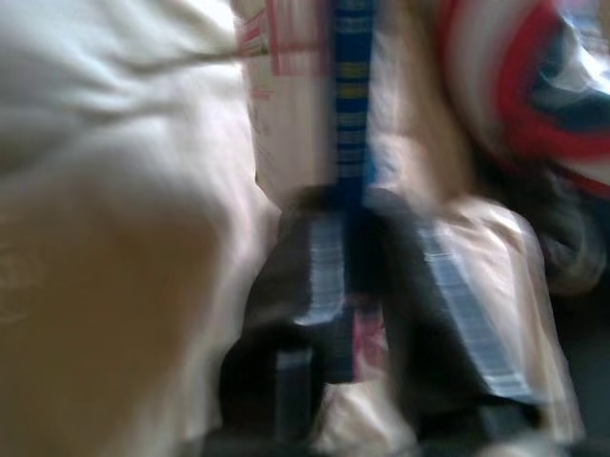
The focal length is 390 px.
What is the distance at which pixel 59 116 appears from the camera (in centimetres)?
15.3

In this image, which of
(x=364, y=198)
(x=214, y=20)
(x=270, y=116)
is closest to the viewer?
(x=364, y=198)

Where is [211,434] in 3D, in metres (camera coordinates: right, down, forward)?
(-0.014, 0.034, 0.060)

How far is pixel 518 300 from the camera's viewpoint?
0.43 meters

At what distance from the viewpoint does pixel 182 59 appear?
20.5 cm

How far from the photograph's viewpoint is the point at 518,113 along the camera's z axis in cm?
56.2

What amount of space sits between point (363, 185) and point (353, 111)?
1.6 cm

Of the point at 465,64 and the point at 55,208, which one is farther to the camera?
the point at 465,64

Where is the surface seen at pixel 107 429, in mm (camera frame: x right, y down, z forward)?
(-79, 84, 155)

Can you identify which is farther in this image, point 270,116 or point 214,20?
point 214,20

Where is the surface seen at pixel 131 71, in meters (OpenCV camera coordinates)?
(-0.080, -0.071, 0.180)

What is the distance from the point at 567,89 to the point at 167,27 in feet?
1.84

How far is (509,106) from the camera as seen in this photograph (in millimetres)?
557

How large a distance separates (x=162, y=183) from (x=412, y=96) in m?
0.41

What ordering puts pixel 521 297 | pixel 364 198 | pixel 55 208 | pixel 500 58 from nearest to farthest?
pixel 364 198, pixel 55 208, pixel 521 297, pixel 500 58

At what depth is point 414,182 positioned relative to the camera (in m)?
0.49

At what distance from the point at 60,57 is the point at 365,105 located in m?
0.14

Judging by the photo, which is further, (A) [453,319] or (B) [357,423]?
(B) [357,423]

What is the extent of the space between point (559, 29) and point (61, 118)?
0.58 meters

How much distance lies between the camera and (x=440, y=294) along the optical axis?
61 mm

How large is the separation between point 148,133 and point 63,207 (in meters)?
0.05

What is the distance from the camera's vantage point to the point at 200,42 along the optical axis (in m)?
0.22

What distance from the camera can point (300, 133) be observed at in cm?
9.7
